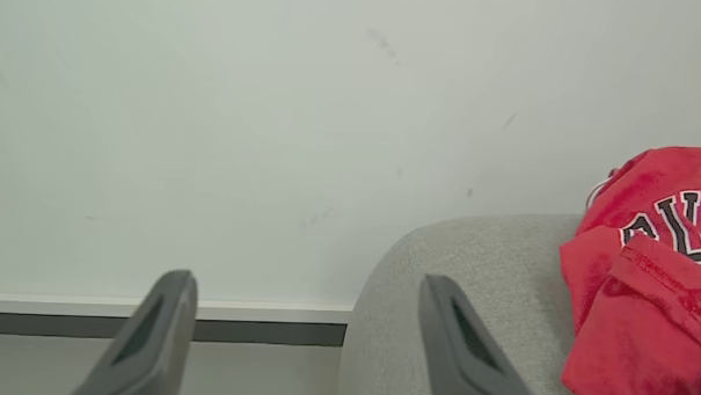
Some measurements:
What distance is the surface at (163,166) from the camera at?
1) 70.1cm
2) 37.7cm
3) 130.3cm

1

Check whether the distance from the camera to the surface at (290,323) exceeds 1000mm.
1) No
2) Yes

1

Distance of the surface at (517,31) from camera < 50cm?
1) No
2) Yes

1

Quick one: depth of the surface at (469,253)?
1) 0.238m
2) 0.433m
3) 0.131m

2

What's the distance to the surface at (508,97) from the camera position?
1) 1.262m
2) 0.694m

2

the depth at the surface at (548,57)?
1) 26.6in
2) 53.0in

1

